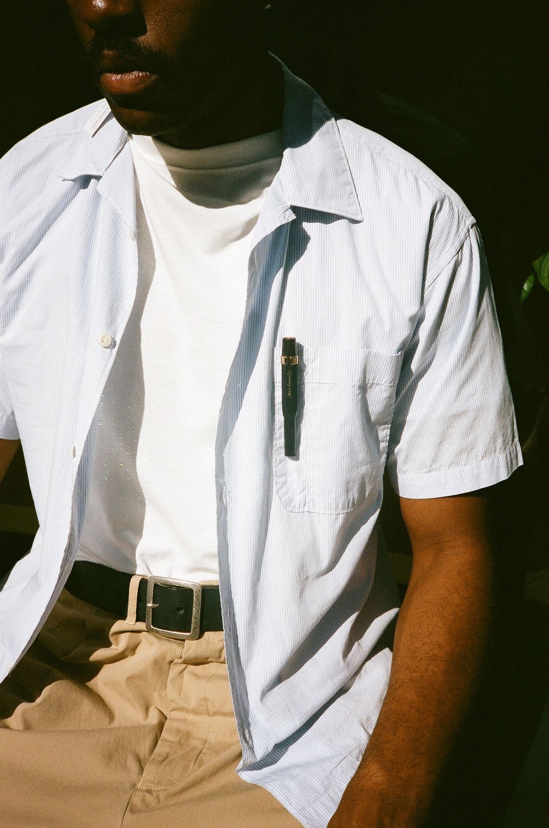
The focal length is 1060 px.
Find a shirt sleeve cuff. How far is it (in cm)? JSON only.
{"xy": [457, 477], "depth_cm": 94.6}
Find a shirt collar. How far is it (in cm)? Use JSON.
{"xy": [299, 164], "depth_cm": 94.5}
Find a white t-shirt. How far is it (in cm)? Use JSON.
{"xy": [176, 359], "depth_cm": 95.0}
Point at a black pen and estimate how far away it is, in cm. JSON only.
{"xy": [290, 393], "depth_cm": 91.9}
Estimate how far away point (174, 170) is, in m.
0.954
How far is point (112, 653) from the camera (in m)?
0.983
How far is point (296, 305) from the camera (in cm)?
92.1
